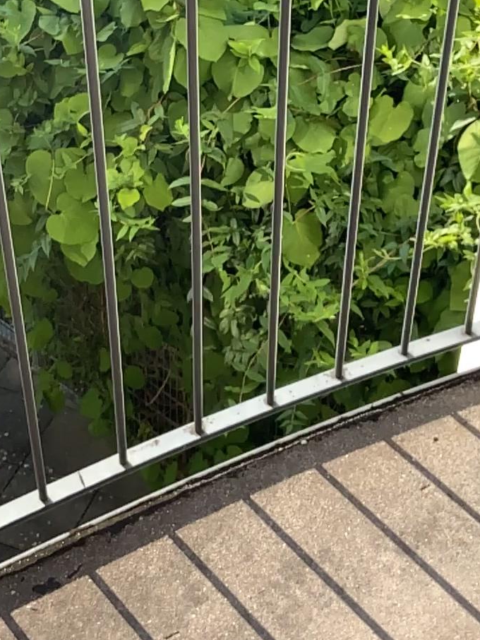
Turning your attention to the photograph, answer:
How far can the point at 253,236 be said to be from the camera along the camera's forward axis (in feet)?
13.3

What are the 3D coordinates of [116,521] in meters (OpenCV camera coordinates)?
(-0.18, 0.30, 1.73)

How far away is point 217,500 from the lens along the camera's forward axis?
1.76 m

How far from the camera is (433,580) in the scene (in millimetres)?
1675

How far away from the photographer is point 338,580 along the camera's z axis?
1670 mm

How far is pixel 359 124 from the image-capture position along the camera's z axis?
2.10 meters

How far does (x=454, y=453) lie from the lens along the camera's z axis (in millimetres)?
1835

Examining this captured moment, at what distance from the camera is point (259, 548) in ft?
5.59

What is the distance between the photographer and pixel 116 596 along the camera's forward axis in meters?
1.64

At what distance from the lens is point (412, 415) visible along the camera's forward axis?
1.88 meters

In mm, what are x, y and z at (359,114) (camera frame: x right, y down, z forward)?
(221, -379, 2059)
